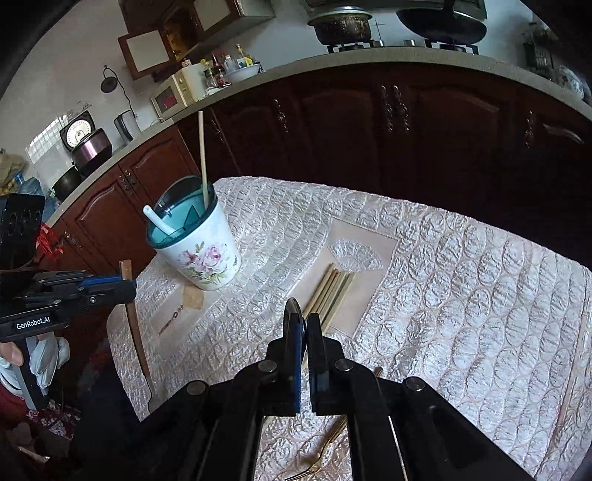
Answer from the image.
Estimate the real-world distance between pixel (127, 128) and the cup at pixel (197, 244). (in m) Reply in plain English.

Straight-line distance, pixel (127, 128) to the cup at pixel (197, 244): 1.398 meters.

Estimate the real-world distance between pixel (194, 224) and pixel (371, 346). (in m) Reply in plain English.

Straight-line distance, pixel (194, 224) to pixel (371, 346): 0.247 meters.

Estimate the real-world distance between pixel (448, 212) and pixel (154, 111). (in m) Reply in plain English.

Straight-line distance, pixel (448, 212) to pixel (154, 111): 2.062 meters.

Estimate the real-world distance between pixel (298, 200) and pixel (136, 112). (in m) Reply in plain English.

Straight-line distance, pixel (298, 200) to pixel (136, 112): 1.844 meters.

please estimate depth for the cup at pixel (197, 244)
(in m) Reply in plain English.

Relative to the camera, the cup at pixel (197, 244) sits at a depth of 0.269 meters.

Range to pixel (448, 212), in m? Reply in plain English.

The depth of pixel (448, 212) is 0.237 meters.

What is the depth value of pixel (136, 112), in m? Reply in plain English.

Judging by eye, pixel (136, 112) is 1.144 meters from the camera.

